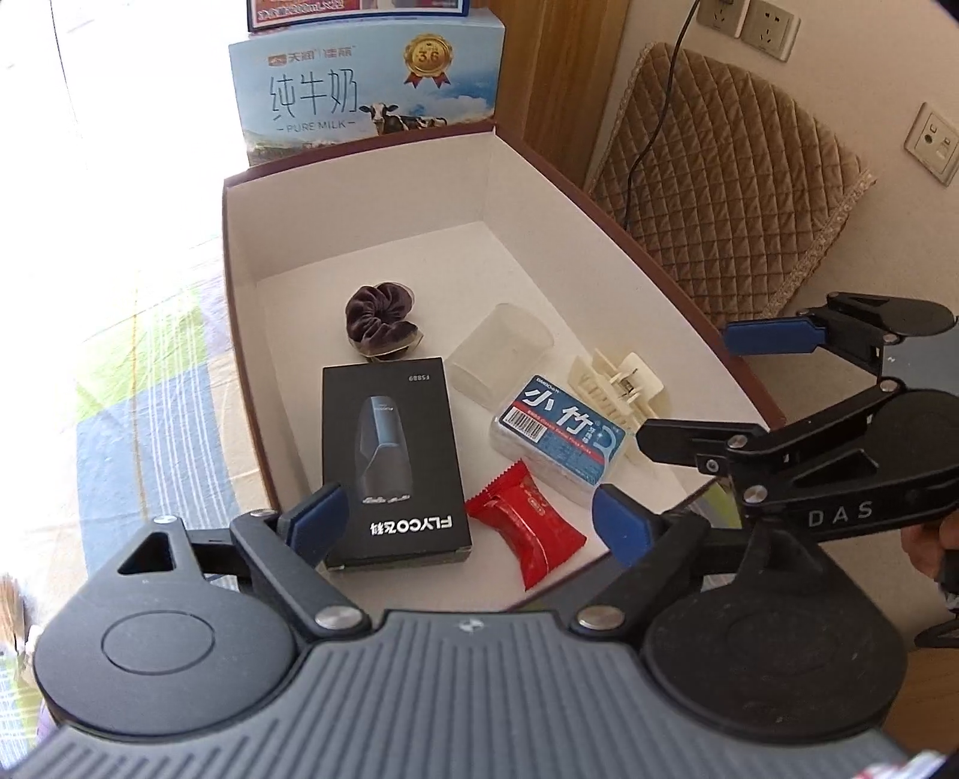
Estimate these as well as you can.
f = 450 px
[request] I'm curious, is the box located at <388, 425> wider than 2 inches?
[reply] Yes
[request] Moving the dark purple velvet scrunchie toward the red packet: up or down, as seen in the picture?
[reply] Down
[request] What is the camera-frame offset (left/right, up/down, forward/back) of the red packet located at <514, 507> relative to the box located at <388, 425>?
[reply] 3.0 inches right; 1.9 inches down; 0.1 inches back
